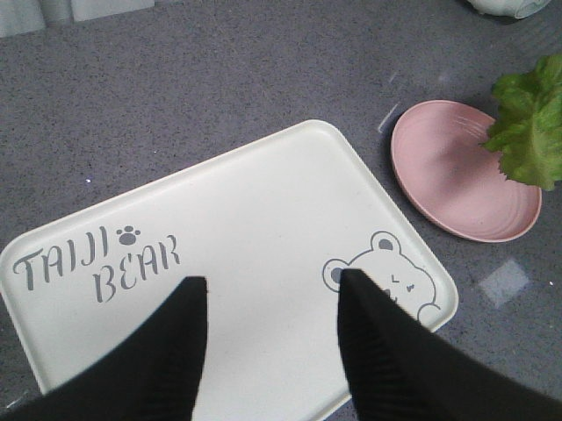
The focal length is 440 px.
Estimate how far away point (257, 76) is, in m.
0.559
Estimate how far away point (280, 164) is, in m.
0.492
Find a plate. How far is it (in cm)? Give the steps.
Location: (453, 180)
Endpoints: (415, 105), (505, 240)
Size in the image = √((505 − 415)² + (240 − 105)²) = 162 px
Actual size ≈ 19.4 cm
Distance = focal length × actual size ÷ size in the image = 440 × 19.4 ÷ 162 = 52.7 cm
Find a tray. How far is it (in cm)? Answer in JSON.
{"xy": [268, 218], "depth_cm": 45.8}
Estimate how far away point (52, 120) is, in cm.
46.0
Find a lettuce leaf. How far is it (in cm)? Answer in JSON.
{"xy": [525, 132], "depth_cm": 42.9}
